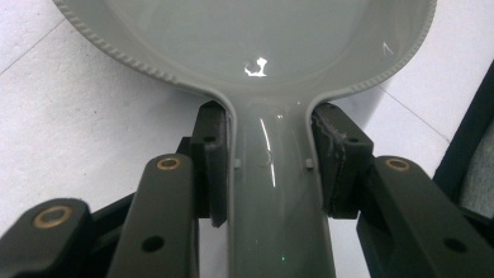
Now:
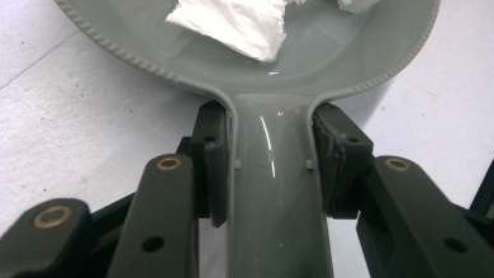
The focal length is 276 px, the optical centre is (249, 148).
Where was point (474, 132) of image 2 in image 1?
[463, 60]
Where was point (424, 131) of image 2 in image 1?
[418, 60]
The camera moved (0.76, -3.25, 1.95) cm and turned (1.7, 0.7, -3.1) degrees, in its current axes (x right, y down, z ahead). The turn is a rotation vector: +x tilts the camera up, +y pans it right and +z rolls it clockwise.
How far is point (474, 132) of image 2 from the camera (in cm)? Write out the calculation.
Match in image 1: (463, 60)
Lens distortion: small
Without the rotation = (463, 60) rotated by (-1.7, -0.7, 3.1) degrees = (460, 81)
Shift in y = 81 − 132 = -51 px
Pixels from centre = 81 − 148 = -67 px
Depth = (focal length × move down − pixels from centre × move ahead) / shift = (276 × (-3.25) − (-67) × 1.95) / (-51) = (-897 − (-130.65)) / (-51) = -766.35 / (-51) = 15.0 cm
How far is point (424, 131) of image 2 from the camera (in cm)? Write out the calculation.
Match in image 1: (418, 60)
Lens distortion: small
Without the rotation = (418, 60) rotated by (-1.7, -0.7, 3.1) degrees = (416, 79)
Shift in y = 79 − 131 = -52 px
Pixels from centre = 79 − 148 = -69 px
Depth = (focal length × move down − pixels from centre × move ahead) / shift = (276 × (-3.25) − (-69) × 1.95) / (-52) = (-897 − (-134.55)) / (-52) = -762.45 / (-52) = 14.7 cm
